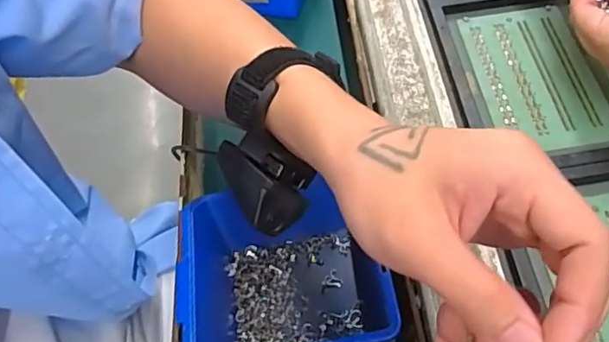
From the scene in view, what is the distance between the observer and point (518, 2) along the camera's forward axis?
43.7 centimetres

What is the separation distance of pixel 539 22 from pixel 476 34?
0.177 ft

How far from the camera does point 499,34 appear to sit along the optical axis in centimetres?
42.8

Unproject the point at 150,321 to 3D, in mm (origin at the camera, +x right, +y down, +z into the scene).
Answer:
(-116, 117, 458)

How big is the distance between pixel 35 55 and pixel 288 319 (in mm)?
219

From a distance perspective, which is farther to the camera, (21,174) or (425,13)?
(425,13)

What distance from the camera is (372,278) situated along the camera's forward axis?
38.6 centimetres

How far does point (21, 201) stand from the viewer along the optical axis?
0.25 metres

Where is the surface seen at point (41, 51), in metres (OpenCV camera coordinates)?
(-0.140, -0.066, 0.325)

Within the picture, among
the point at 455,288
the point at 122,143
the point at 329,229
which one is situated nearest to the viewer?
the point at 455,288

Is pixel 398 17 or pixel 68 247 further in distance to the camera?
pixel 398 17

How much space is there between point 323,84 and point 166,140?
119.8cm

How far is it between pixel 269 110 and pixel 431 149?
10.4 cm

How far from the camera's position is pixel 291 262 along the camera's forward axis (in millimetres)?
405

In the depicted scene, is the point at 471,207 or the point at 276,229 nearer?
the point at 471,207

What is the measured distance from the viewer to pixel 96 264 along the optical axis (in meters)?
0.29

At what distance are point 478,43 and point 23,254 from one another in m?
0.34

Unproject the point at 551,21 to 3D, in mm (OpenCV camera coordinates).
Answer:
(202, -123, 430)

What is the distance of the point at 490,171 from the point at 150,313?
345 mm

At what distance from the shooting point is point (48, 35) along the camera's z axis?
0.32 m

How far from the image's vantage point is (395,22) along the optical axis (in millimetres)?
435

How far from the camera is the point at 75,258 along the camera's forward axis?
0.924 feet

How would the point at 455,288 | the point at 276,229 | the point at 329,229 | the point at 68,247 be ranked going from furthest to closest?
the point at 329,229 → the point at 276,229 → the point at 68,247 → the point at 455,288
